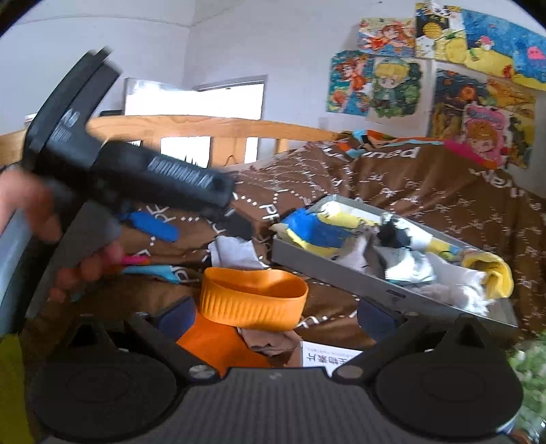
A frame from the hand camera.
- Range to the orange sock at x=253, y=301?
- around 20.1 centimeters
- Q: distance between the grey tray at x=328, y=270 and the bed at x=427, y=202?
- around 38.4 centimeters
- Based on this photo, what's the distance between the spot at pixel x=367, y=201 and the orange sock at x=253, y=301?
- around 44.8 centimeters
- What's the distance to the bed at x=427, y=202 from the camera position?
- around 51.8 centimeters
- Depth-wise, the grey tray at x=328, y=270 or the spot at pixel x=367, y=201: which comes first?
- the grey tray at x=328, y=270
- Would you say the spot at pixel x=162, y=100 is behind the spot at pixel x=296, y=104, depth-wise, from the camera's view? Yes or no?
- yes
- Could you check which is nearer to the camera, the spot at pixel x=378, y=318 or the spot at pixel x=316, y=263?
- the spot at pixel x=378, y=318
